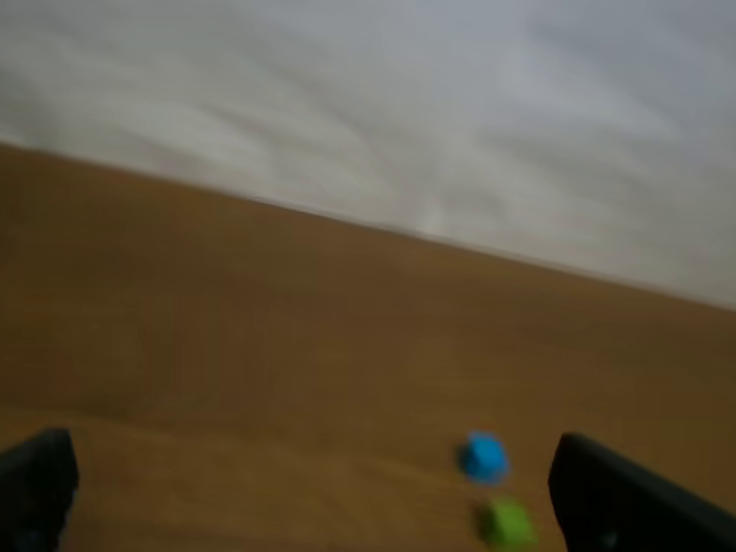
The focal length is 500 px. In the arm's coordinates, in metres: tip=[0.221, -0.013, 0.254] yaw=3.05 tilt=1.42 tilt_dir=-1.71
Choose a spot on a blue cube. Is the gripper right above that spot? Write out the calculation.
Blue cube: pixel (485, 454)
Where the gripper would land: below the picture
Gap right in the picture ≈ 0.210 m
Gap up in the picture ≈ 0.202 m
Picture right, in the arm's axes = (cos(yaw), sin(yaw)) = (cos(3.05), sin(3.05)) = (-0.996, 0.091)
Picture up, in the arm's axes = (-sin(yaw), cos(yaw)) = (-0.091, -0.996)
Move = gap right × picture right + gap up × picture up = 0.210 × (-0.996, 0.091) + 0.202 × (-0.091, -0.996) = (-0.228, -0.182) m
Goal = tip + move = (0.221, -0.013) + (-0.228, -0.182) = (-0.007, -0.195) m
Length of the move = √((-0.228)² + (-0.182)²) = 0.292 m
Lined up (within 0.02 m)? 0.292 ≥ 0.02, so no
